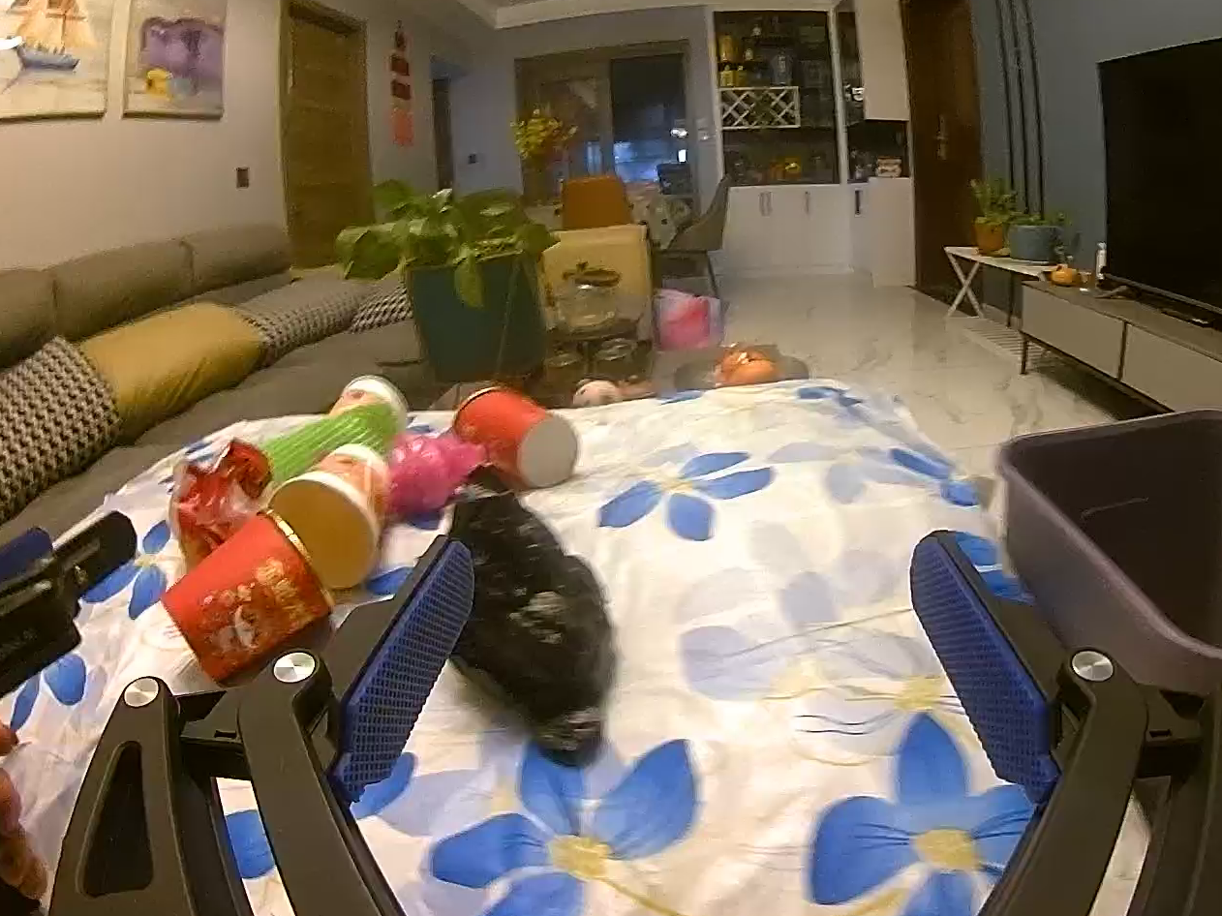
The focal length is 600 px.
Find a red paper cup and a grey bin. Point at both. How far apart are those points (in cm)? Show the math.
Red paper cup: pixel (534, 445), depth ≈ 40.4 cm
Grey bin: pixel (1189, 576), depth ≈ 32.7 cm
Difference in the image plane ≈ 50.7 cm
Depth difference = 40.4 - 32.7 = 7.7 cm
Straight-line distance = sqrt(difference in the image plane^2 + depth difference^2) = sqrt(50.7^2 + 7.7^2) = 51.3 cm
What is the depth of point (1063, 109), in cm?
212.4
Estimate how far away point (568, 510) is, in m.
0.358
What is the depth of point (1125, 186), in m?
1.636
